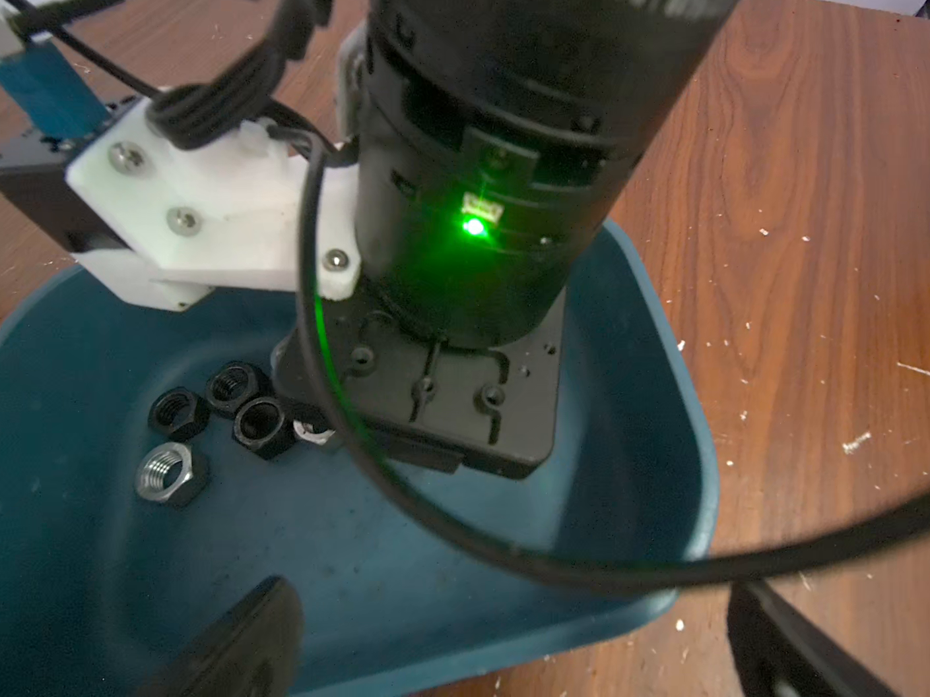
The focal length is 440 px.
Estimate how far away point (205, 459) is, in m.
0.204
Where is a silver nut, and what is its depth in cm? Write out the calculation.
Pixel: (165, 486)
Edge pixels: (138, 466), (207, 481)
Span in pixels = sqrt((207 - 138)**2 + (481 - 466)**2) = 71 px
Physical span ~ 3.0 cm
Depth = focal length * physical span / span in pixels = 440 * 3.0 / 71 = 18.6 cm
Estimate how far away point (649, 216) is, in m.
0.280
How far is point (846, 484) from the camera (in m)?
0.204
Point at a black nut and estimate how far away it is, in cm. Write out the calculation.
Pixel: (178, 412)
Edge pixels: (156, 399), (203, 429)
Span in pixels = sqrt((203 - 156)**2 + (429 - 399)**2) = 56 px
Physical span ~ 2.6 cm
Depth = focal length * physical span / span in pixels = 440 * 2.6 / 56 = 20.4 cm
